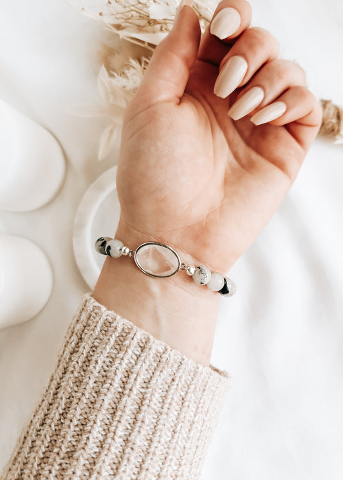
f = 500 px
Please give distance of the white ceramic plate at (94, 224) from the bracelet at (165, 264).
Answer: 2.6 inches
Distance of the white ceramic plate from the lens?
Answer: 10.8 inches
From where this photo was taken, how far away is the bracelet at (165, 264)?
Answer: 8.9 inches
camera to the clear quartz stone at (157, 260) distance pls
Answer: 8.9 inches
